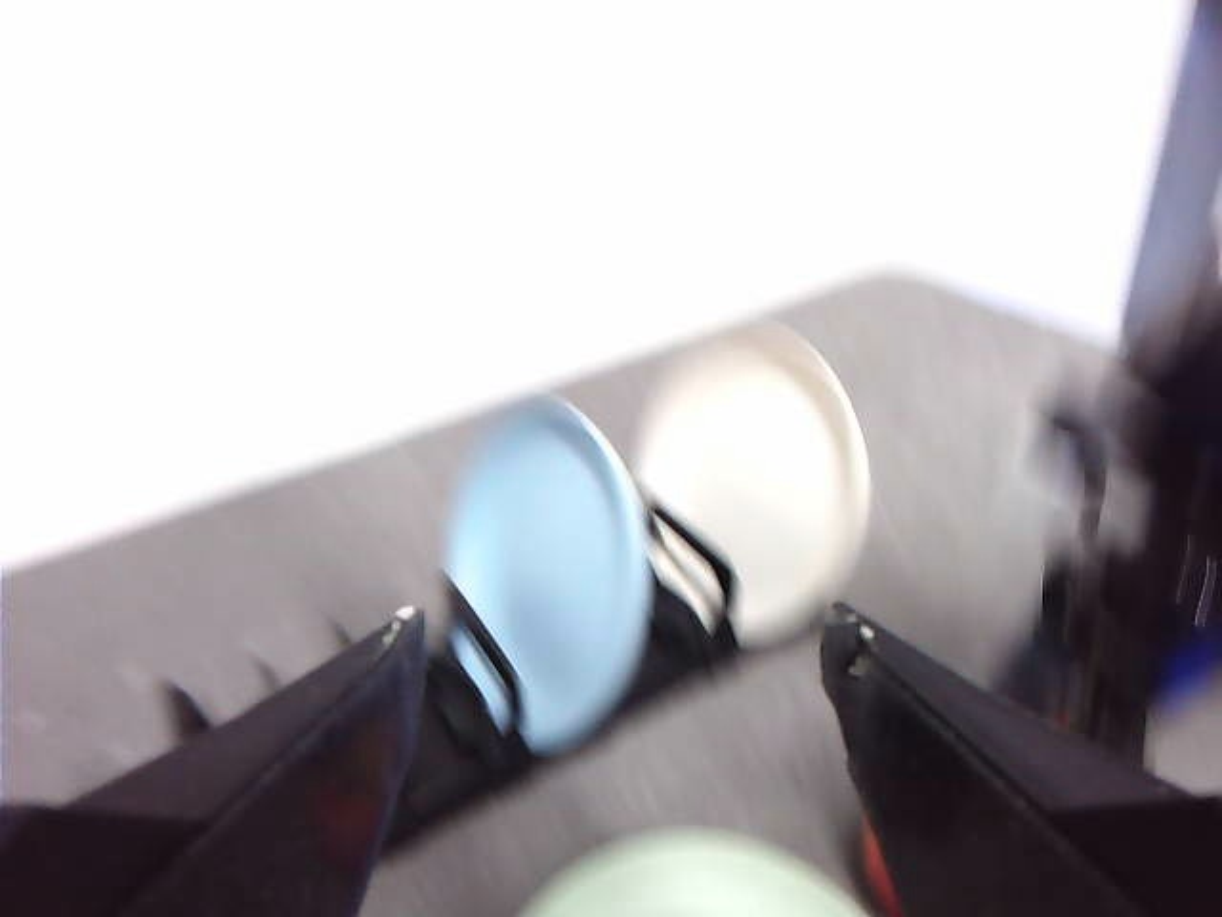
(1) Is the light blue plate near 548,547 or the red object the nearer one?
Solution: red object
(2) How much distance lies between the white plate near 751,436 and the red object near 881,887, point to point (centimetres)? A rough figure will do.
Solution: 30
